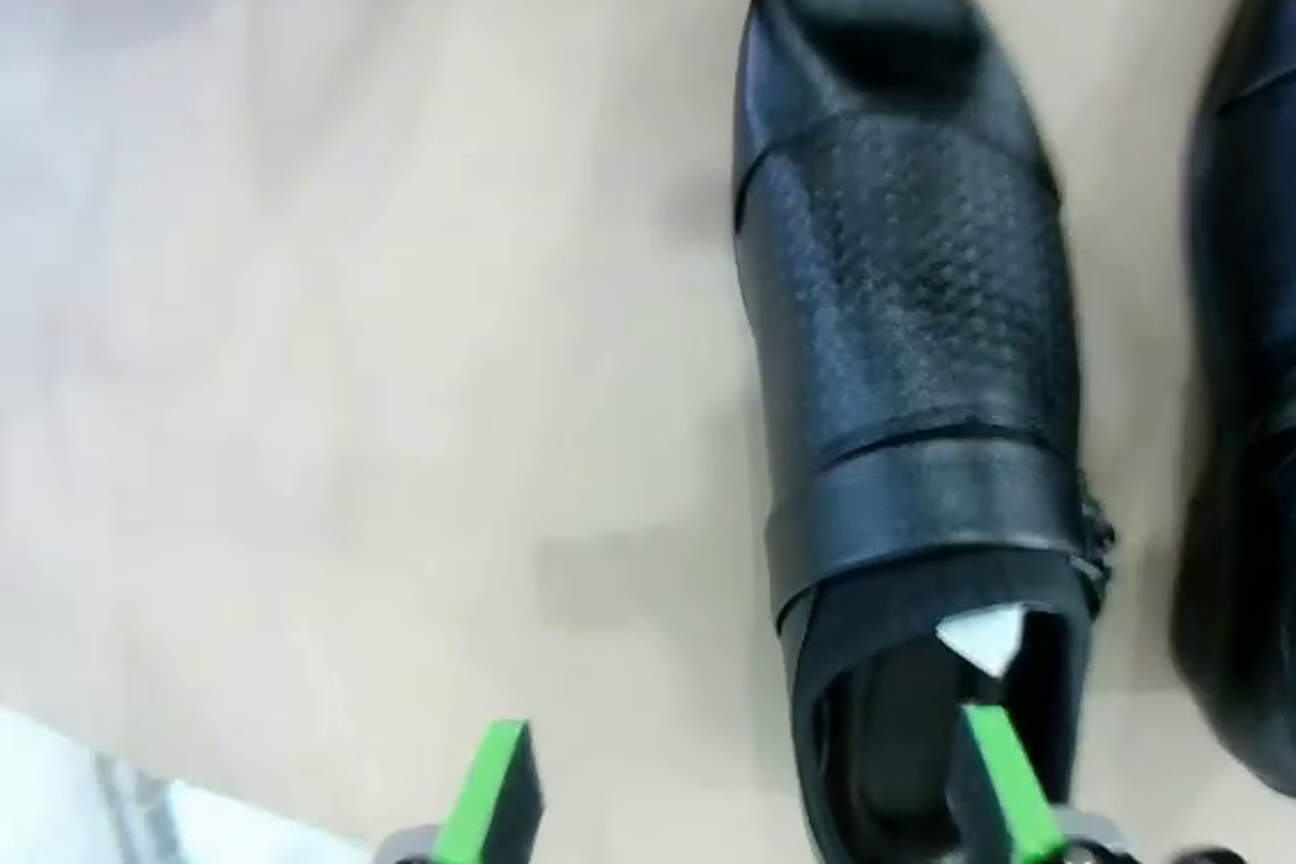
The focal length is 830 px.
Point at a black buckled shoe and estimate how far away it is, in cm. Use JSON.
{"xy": [936, 536], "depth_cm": 15.4}
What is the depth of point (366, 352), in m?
0.238
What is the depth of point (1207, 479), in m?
0.236
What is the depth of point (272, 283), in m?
0.233
